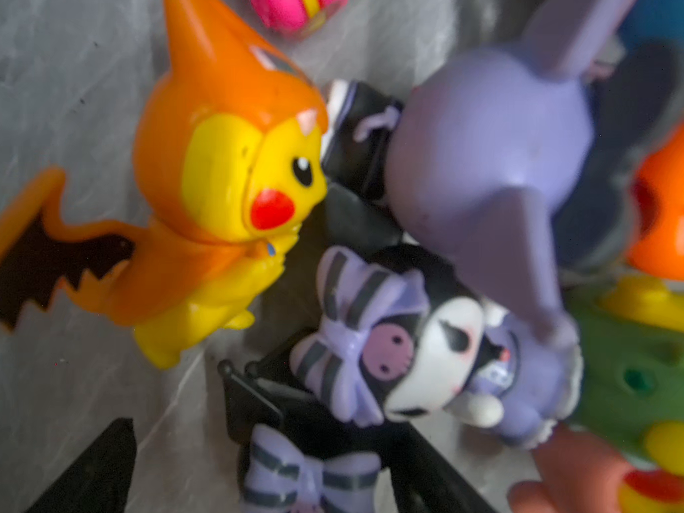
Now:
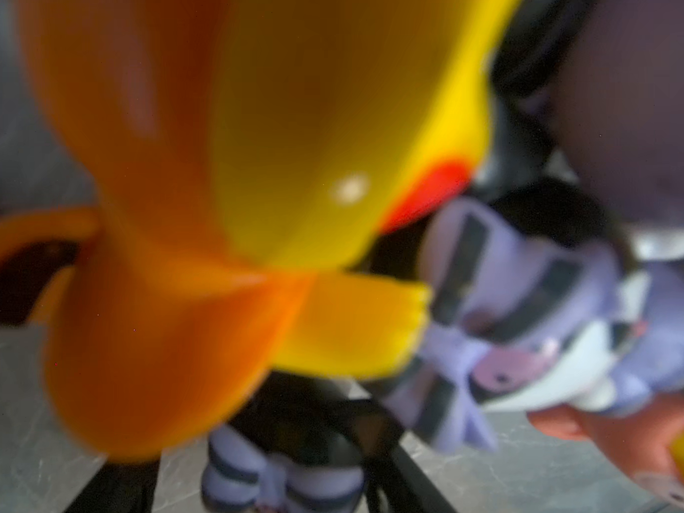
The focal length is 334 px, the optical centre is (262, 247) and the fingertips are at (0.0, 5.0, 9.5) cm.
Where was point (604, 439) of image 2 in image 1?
[570, 511]
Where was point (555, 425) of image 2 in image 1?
[533, 511]
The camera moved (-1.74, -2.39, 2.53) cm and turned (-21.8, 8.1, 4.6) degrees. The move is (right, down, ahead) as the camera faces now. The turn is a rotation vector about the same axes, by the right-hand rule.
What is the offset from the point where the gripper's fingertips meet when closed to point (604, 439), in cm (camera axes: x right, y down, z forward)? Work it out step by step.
In image 1: (570, 511)
Lens distortion: small
With the camera's turn undone = (570, 511) rotated by (21.8, -8.1, -4.6) degrees = (463, 315)
Shift in x = 463 − 604 = -141 px
Pixels from centre = 463 − 262 = 201 px
Depth = (focal length × move right − pixels from centre × move ahead) ÷ shift = (334 × (-1.74) − 201 × 2.53) ÷ (-141) = (-581.16 − 508.53) ÷ (-141) = -1089.69 ÷ (-141) = 7.7 cm
Right of the camera ≈ 7.9 cm
Down from the camera ≈ 4.2 cm
From the fingertips = (right, down, depth) − fingertips = (7.9, 4.2, 7.7) − (0.0, 5.0, 9.5) = (7.9, -0.8, -1.8) cm
Between the fingers? no
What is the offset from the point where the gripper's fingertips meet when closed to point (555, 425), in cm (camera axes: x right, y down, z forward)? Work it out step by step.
In image 1: (533, 511)
Lens distortion: small
With the camera's turn undone = (533, 511) rotated by (21.8, -8.1, -4.6) degrees = (437, 319)
Shift in x = 437 − 555 = -118 px
Pixels from centre = 437 − 262 = 175 px
Depth = (focal length × move right − pixels from centre × move ahead) ÷ shift = (334 × (-1.74) − 175 × 2.53) ÷ (-118) = (-581.16 − 442.75) ÷ (-118) = -1023.91 ÷ (-118) = 8.7 cm
Right of the camera ≈ 7.7 cm
Down from the camera ≈ 4.3 cm
From the fingertips = (right, down, depth) − fingertips = (7.7, 4.3, 8.7) − (0.0, 5.0, 9.5) = (7.7, -0.7, -0.8) cm
Between the fingers? no
